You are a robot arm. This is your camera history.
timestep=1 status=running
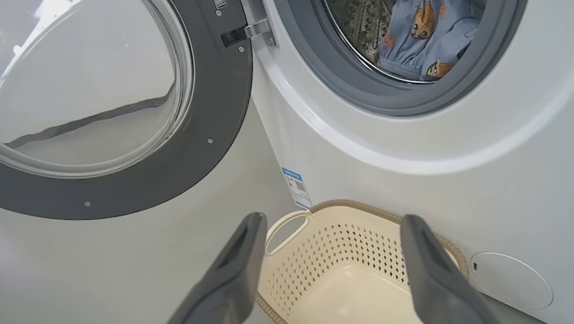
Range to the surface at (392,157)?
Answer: About 0.465 m.
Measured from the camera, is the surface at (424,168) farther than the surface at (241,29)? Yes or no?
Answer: No.
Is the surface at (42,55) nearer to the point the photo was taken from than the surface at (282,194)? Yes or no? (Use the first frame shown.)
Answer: Yes.
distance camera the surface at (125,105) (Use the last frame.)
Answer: About 0.474 m.
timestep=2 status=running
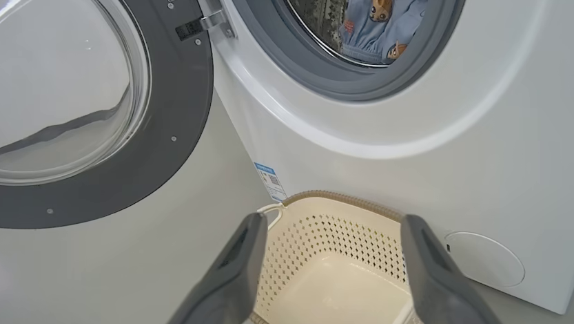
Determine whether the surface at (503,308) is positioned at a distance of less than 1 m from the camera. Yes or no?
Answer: Yes.
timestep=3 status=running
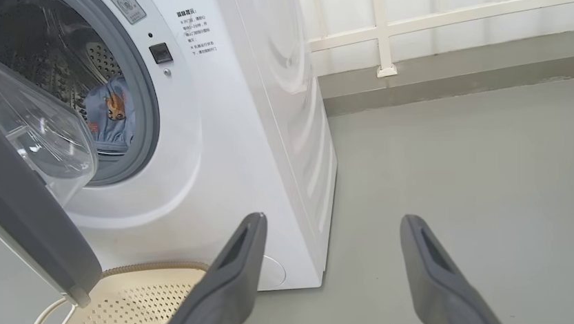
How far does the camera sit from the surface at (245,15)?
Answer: About 0.413 m.
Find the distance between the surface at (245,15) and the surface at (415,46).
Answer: About 0.952 m.
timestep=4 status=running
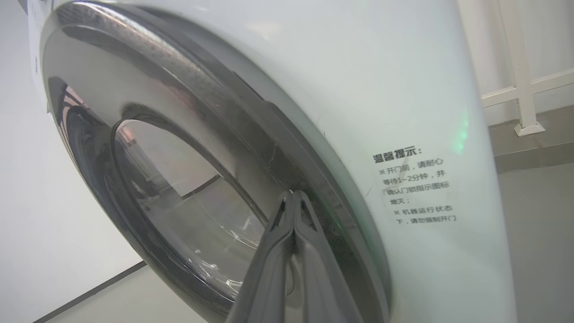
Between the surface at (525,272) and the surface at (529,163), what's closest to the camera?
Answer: The surface at (525,272).
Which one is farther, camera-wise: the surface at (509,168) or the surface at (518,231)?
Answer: The surface at (509,168).
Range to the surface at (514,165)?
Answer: About 0.642 m.
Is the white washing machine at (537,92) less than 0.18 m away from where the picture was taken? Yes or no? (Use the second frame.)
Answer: No.
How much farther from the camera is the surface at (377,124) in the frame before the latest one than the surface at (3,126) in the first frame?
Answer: 0.633 m.
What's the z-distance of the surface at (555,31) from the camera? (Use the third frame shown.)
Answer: About 1.062 m.
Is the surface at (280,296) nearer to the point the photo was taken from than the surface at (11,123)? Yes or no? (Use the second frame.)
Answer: No.
